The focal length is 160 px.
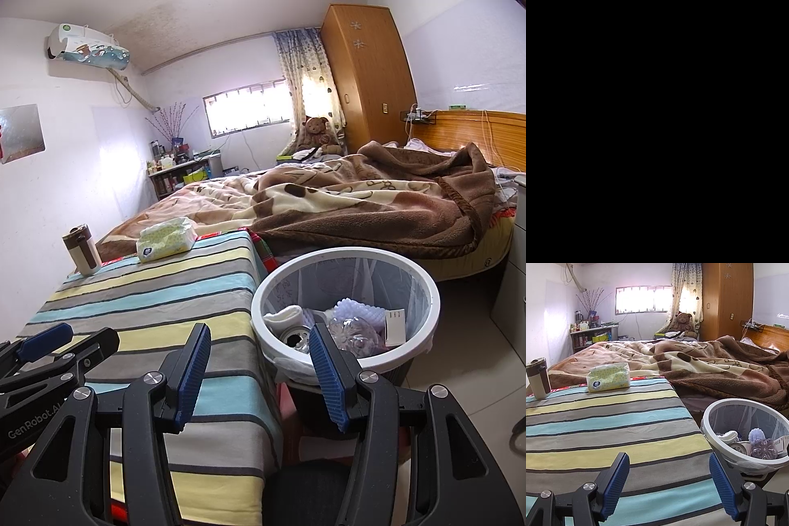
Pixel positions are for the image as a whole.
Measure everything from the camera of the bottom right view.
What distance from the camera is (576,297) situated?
209.2cm

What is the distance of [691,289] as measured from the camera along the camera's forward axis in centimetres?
223.8

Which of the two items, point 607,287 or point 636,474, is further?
point 607,287

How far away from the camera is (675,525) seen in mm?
138

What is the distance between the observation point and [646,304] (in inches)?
96.63

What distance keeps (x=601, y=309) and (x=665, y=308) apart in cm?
111.0

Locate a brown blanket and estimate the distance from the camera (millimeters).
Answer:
(711, 367), 796 millimeters

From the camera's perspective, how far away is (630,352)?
1.151 metres

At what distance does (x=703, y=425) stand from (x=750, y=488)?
25.1cm

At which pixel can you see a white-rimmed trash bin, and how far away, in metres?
(724, 406), 0.396 metres

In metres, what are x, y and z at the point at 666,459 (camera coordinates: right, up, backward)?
(0.014, -0.104, -0.238)

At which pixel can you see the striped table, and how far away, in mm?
(582, 434), 294 mm

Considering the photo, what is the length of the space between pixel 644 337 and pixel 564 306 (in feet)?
4.915

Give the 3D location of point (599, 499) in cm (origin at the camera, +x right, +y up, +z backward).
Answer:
(-3.1, -5.2, -6.4)

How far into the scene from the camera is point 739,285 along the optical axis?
1.593 metres

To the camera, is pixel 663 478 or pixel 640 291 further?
pixel 640 291

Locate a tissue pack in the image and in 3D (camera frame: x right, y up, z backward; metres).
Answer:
(608, 380), at (-0.149, 0.045, -0.469)

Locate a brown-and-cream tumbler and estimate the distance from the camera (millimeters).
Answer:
[538, 377], 406 millimeters

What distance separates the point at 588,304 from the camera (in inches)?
90.07

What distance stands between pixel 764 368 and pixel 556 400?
1.084 metres

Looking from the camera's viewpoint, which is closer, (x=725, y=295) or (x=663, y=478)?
(x=663, y=478)

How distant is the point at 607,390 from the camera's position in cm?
47.8
